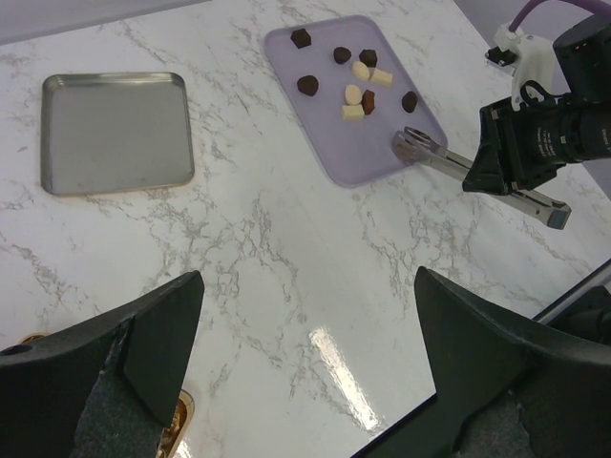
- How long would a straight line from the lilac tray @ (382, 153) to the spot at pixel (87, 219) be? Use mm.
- 425 mm
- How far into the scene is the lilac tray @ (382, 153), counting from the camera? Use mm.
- 588 mm
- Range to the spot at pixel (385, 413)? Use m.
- 0.460 m
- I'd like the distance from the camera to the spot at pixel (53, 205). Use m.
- 0.461 m
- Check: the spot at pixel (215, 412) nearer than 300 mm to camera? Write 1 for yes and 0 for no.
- 0
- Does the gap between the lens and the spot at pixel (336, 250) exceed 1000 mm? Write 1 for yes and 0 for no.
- 0
